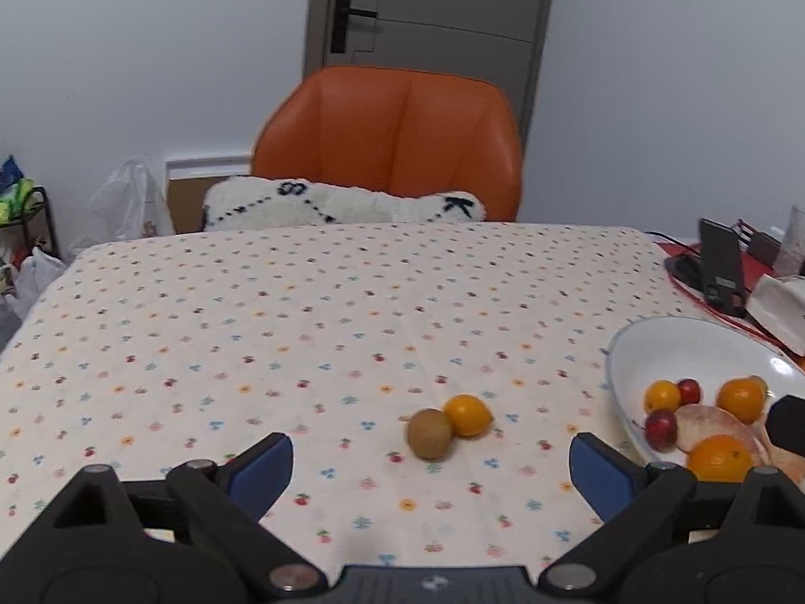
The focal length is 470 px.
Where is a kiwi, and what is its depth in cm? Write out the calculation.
Location: (430, 433)
Opposite edges: (419, 410), (439, 460)
Apparent span = √((439 - 419)² + (460 - 410)²) = 54 px
Real span ≈ 2.9 cm
Distance from the camera = focal length × real span / apparent span = 470 × 2.9 / 54 = 25.2 cm
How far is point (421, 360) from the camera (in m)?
0.325
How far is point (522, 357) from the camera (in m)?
0.341
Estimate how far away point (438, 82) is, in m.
0.783
